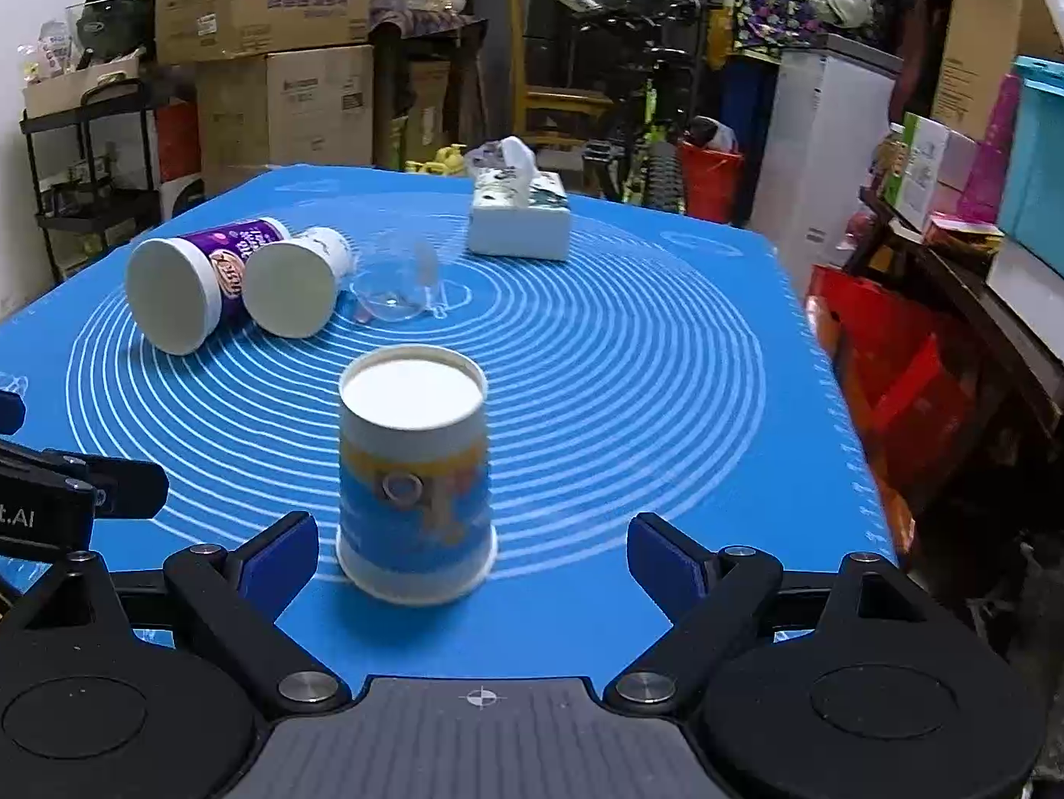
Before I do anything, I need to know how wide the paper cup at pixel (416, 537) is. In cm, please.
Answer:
5.2 centimeters
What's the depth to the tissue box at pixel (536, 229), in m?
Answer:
0.483 meters
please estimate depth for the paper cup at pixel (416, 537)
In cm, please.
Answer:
19.7 centimeters
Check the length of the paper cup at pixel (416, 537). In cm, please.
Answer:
10.0 centimeters
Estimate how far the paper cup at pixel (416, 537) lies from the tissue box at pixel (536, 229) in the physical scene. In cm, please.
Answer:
35.2 centimeters
